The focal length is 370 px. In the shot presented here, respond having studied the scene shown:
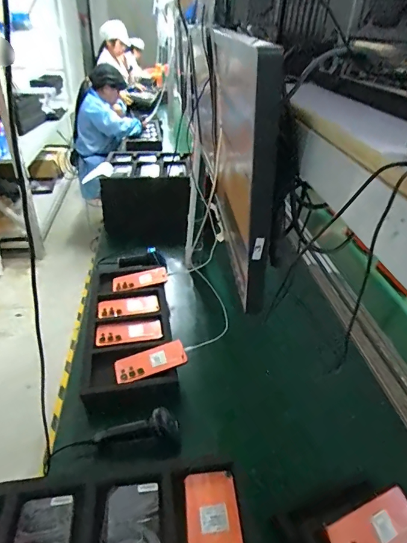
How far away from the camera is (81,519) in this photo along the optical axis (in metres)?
0.56

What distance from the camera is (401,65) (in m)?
0.37

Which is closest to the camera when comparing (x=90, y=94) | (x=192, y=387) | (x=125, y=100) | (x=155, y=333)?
(x=192, y=387)

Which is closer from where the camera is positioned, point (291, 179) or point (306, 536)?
point (291, 179)

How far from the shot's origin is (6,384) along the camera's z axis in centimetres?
181.7

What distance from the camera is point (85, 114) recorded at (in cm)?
216.4

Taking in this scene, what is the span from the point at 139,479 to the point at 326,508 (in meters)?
0.33

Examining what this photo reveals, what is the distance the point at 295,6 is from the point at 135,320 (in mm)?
805

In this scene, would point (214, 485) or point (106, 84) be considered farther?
point (106, 84)

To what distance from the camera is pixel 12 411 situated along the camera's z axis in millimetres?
1777

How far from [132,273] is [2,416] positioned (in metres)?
1.11

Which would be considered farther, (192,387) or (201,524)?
(192,387)

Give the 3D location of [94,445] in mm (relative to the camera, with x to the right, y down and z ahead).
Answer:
(-221, 351, 764)

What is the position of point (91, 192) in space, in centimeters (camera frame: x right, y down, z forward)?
(-72.7, -51.5, 243.5)

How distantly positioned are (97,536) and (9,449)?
144.2 centimetres

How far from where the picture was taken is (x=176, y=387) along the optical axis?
853mm

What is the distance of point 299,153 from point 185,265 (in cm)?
101.9

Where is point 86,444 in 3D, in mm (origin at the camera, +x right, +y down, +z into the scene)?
(-237, 351, 767)

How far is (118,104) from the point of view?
2419 mm

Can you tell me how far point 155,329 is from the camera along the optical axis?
1.02 meters

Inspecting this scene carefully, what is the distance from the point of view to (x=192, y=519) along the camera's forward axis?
559mm

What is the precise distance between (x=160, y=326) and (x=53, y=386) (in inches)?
69.78

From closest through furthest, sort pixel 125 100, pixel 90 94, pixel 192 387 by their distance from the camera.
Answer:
pixel 192 387 → pixel 90 94 → pixel 125 100
